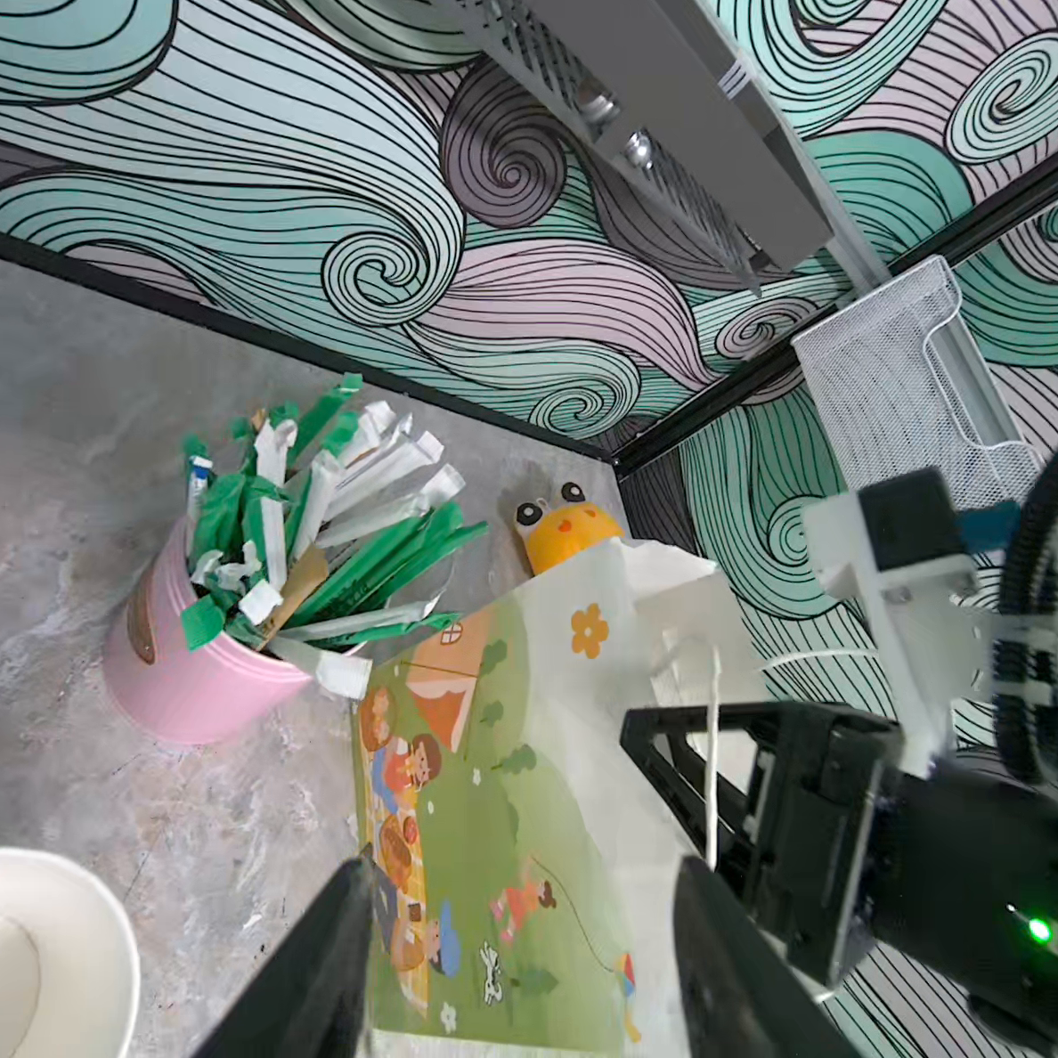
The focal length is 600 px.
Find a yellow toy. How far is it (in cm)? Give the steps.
Location: (557, 533)
Opposite edges: (523, 540), (600, 507)
Span in pixels = sqrt((600 - 523)^2 + (540 - 507)^2) = 84 px
Real span: about 9.0 cm
Distance from the camera = focal length * real span / span in pixels = 600 * 9.0 / 84 = 64.3 cm
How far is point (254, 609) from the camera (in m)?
0.217
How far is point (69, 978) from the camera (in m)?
0.217
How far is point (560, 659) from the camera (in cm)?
29.9
